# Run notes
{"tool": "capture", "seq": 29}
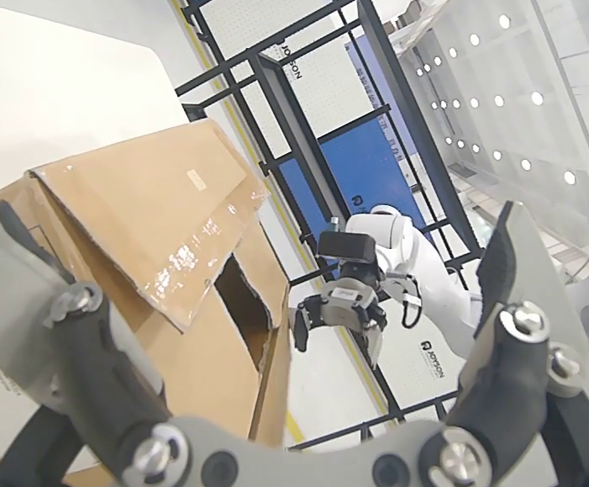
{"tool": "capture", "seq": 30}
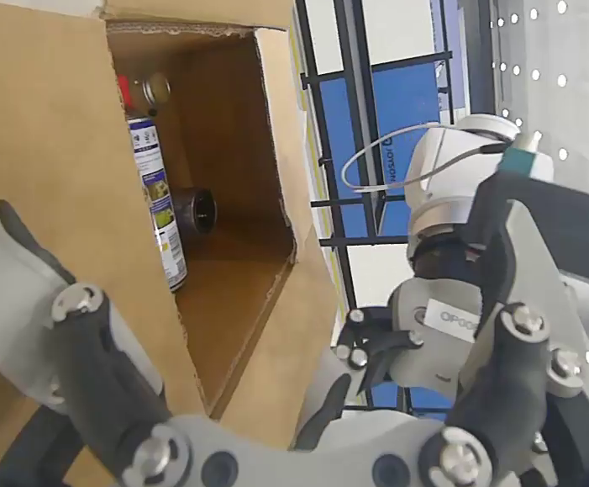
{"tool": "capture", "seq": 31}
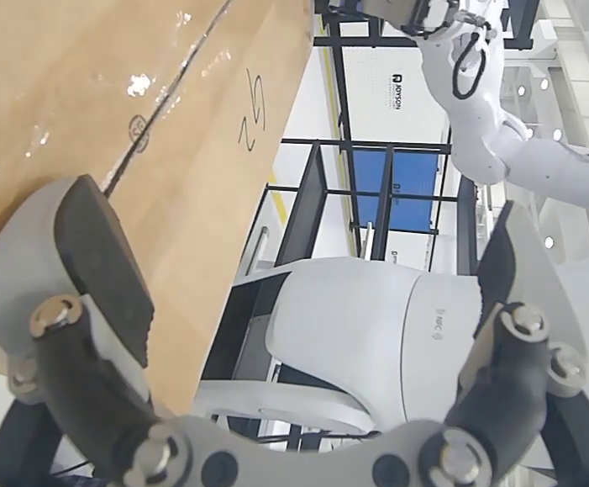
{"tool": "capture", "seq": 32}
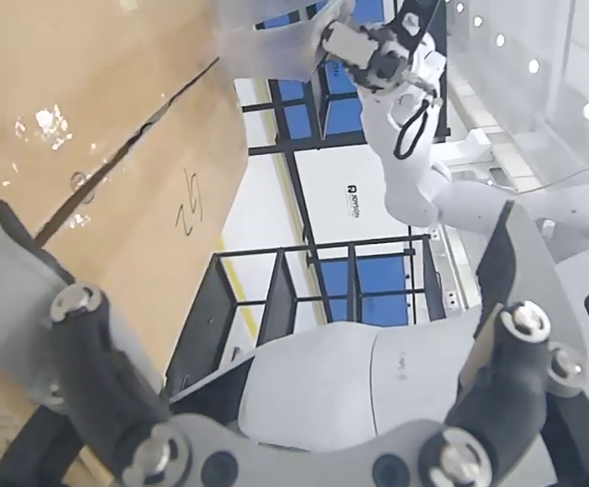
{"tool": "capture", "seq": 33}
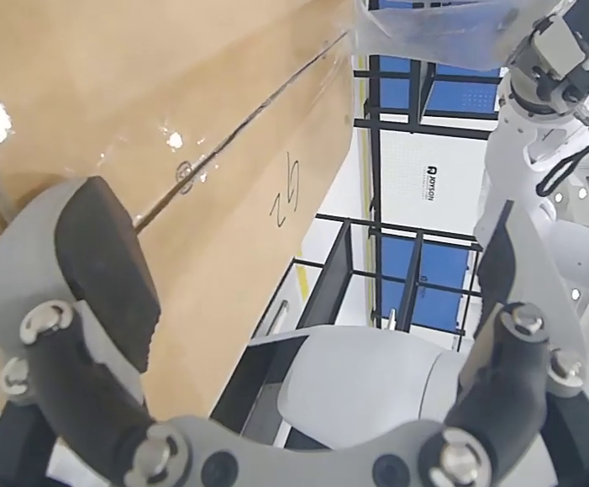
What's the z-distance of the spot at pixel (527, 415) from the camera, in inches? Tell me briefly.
2.7 inches, roughly.
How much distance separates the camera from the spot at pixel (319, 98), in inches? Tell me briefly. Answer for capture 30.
Approximately 123.6 inches.
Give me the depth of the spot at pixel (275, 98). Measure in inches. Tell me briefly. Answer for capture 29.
About 42.4 inches from the camera.
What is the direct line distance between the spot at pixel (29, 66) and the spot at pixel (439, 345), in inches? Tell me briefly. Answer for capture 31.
roughly 18.7 inches
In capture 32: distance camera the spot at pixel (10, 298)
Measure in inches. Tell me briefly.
That's 3.0 inches.
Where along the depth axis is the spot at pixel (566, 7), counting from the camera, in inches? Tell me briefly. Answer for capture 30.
About 200.1 inches.
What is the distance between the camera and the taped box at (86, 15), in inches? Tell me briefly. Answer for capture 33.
I'd say 3.6 inches.
